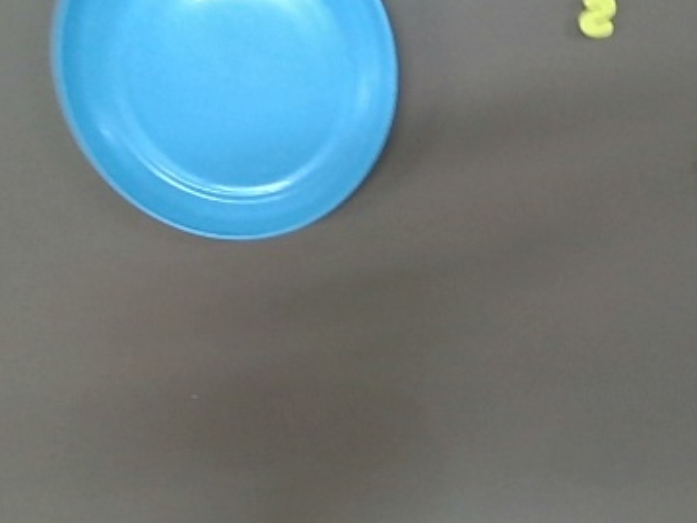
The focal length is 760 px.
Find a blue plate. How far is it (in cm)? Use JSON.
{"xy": [226, 51], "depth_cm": 44.6}
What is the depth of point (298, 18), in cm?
43.9
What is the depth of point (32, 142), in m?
0.473
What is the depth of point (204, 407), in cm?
54.7
